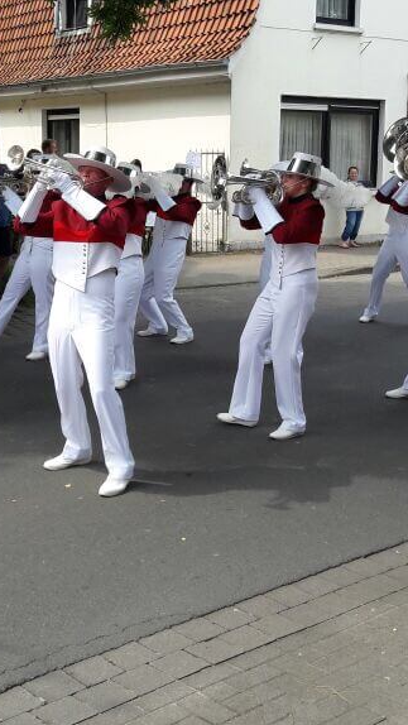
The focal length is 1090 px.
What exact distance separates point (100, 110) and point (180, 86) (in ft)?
9.01

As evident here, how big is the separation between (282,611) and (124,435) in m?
2.17

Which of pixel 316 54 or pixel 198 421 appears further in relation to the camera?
pixel 316 54

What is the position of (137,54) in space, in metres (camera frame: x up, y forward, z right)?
(6.25, 22.06, -1.36)

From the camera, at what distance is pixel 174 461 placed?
7555 mm

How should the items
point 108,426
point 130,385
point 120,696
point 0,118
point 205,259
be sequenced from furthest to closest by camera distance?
point 0,118 > point 205,259 > point 130,385 > point 108,426 > point 120,696

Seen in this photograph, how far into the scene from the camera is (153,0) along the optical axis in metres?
12.8

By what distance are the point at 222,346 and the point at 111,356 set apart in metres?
5.19

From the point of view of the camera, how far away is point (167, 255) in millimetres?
11948

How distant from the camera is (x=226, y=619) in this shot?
4.98 m

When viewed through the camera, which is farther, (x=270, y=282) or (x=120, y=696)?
(x=270, y=282)

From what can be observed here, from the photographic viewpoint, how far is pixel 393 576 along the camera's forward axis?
5.54 m

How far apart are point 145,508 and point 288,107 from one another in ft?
53.8

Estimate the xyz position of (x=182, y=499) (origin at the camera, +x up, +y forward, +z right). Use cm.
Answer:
(-83, 671, -13)

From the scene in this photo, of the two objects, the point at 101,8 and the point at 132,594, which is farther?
the point at 101,8

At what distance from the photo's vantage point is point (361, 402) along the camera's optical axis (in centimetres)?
954

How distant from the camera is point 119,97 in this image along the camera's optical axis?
2290cm

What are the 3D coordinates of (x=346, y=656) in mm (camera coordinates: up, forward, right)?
(-1222, 4613, 594)

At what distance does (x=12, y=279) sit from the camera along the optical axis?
36.9ft

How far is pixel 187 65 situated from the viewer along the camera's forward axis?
67.1 feet

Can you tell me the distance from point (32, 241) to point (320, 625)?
6.89 metres

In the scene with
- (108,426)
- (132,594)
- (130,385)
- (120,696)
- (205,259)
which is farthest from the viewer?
(205,259)

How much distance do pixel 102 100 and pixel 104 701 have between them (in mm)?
20396
